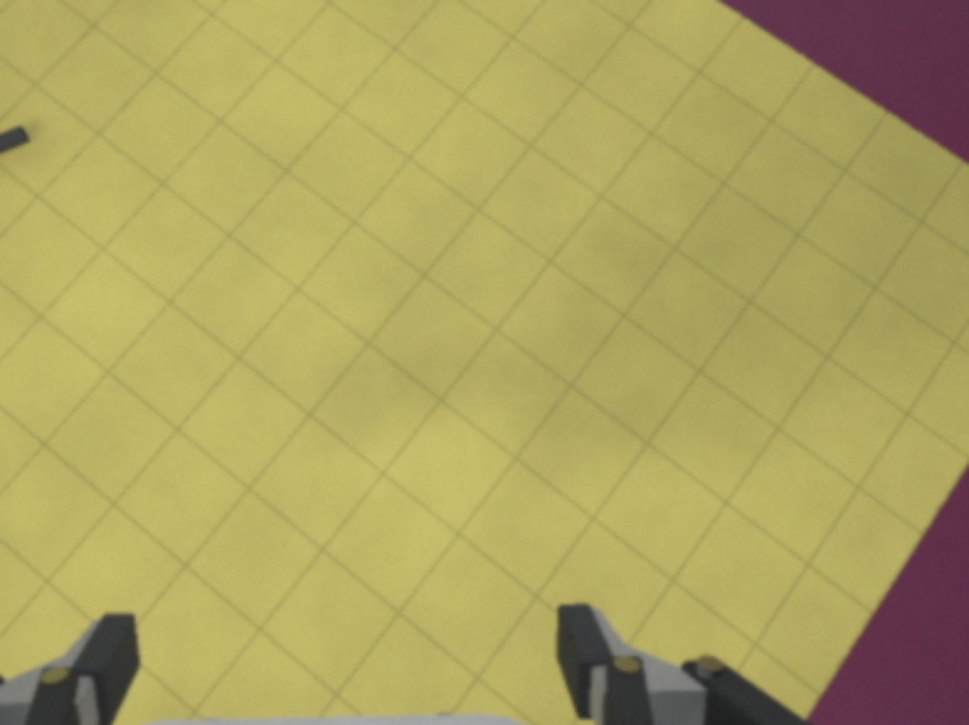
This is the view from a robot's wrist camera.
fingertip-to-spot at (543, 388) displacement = right: 0.06 meters; up: 0.03 meters; forward: 0.09 meters
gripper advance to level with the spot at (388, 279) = 0.11 meters
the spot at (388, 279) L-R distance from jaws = right: 0.01 meters
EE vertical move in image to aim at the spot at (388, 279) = up
